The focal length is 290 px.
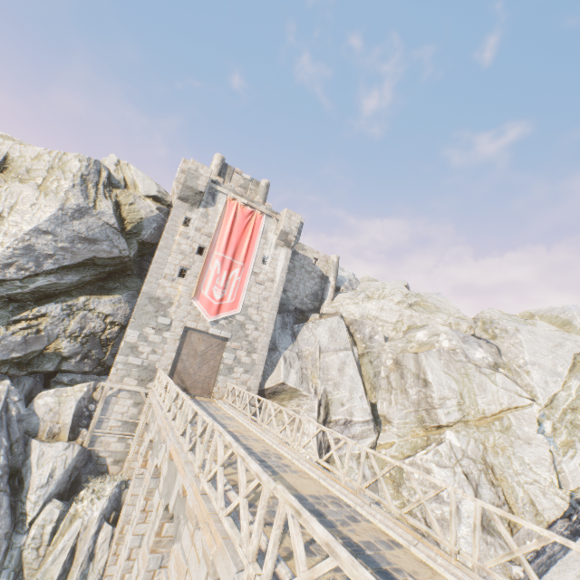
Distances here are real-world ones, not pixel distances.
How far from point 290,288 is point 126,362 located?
45.8 feet

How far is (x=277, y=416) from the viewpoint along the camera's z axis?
20.4m

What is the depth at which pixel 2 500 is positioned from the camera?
11859 mm

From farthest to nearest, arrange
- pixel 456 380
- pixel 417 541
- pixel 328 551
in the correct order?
pixel 456 380
pixel 417 541
pixel 328 551

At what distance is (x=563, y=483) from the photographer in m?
14.6

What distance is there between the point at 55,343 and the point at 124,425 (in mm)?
5862

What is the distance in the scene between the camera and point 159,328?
1758cm

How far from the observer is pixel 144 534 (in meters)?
10.5

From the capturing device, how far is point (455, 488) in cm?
578

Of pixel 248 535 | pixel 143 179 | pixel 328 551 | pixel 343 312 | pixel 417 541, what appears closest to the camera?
pixel 328 551

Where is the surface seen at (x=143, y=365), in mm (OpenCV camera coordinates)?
(-8540, 4416, 16922)

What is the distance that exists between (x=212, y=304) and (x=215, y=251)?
12.0 ft

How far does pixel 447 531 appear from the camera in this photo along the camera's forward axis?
592 inches

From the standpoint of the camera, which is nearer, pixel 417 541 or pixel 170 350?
pixel 417 541

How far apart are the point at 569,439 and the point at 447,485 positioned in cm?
1651

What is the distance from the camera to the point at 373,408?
21.3 meters

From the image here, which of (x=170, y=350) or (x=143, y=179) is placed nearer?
(x=170, y=350)

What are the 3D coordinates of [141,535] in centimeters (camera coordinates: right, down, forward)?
(-534, 884, 1046)

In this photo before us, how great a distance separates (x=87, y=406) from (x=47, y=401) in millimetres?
1869

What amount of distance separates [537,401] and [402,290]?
1372cm

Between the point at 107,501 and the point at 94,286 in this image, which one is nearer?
the point at 107,501

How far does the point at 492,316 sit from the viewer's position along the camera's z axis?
24062 mm

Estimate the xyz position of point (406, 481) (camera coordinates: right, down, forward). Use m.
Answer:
(7.01, 11.55, 17.47)
